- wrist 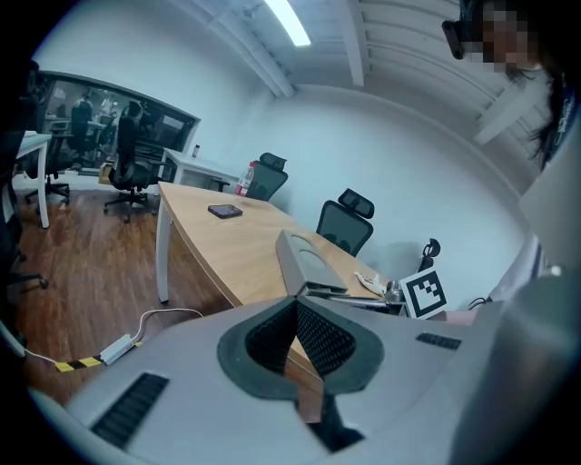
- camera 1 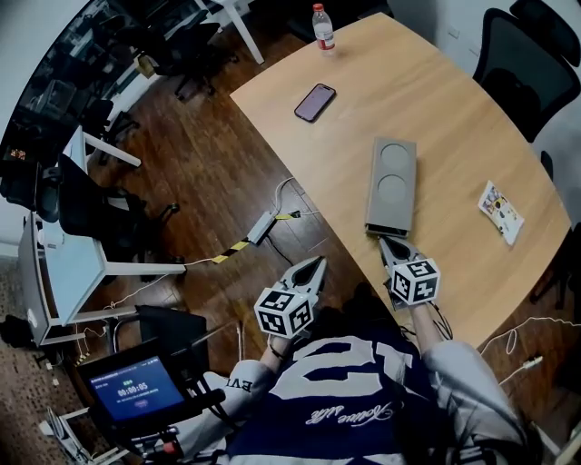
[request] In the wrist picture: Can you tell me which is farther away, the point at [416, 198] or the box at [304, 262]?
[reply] Of the point at [416, 198] and the box at [304, 262], the camera is farther from the point at [416, 198].
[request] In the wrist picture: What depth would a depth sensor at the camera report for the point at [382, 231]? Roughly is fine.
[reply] The point at [382, 231] appears at a camera distance of 1.4 metres.
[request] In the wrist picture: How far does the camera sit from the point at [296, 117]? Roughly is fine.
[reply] The point at [296, 117] appears at a camera distance of 1.8 metres.
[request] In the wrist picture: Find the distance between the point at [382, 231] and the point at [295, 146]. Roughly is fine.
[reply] The estimated distance from the point at [295, 146] to the point at [382, 231] is 1.7 metres.
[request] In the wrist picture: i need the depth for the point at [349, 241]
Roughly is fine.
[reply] The depth of the point at [349, 241] is 1.2 metres.
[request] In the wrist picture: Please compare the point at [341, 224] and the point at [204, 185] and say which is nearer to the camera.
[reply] Comparing the point at [341, 224] with the point at [204, 185], the nearer to the camera is the point at [341, 224].
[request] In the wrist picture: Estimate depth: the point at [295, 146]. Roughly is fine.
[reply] From where the picture was taken, the point at [295, 146] is about 1.8 metres away.
